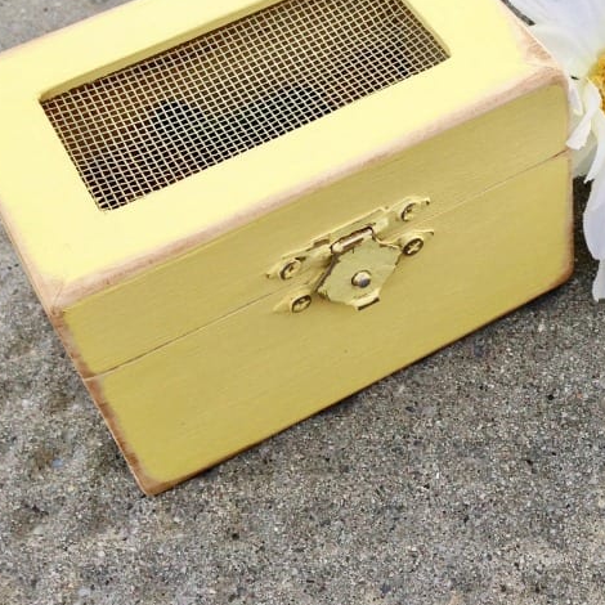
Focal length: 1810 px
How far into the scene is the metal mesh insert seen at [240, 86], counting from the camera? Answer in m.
0.364 m
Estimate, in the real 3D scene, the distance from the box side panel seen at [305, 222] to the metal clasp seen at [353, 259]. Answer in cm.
1.6 cm
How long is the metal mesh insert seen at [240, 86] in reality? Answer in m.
0.074 m
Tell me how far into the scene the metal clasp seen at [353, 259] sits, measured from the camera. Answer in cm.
35.6 cm
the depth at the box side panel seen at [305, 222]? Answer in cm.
34.5 cm
